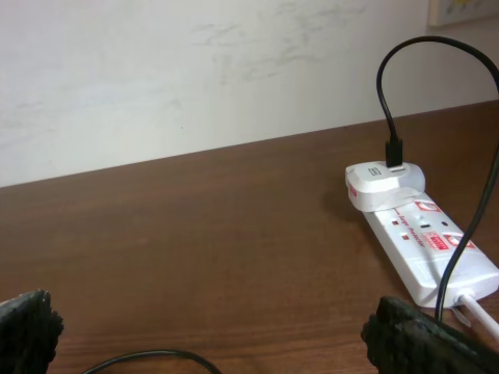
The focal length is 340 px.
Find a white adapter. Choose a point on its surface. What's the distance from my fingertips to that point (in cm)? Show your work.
Where the fingertips would meet: pixel (214, 309), depth ≈ 9.5 cm
White adapter: pixel (383, 187), depth ≈ 33.1 cm
Ahead = object depth − fingertip depth = 33.1 − 9.5 = 23.6 cm
Right of the fingertips ≈ 16.5 cm
Down from the fingertips ≈ -3.3 cm
Distance = √(ahead² + right² + down²) = √(23.6² + 16.5² + (-3.3)²) = 29.0 cm
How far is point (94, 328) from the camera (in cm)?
31.7
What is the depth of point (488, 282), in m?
0.254
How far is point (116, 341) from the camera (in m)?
0.300
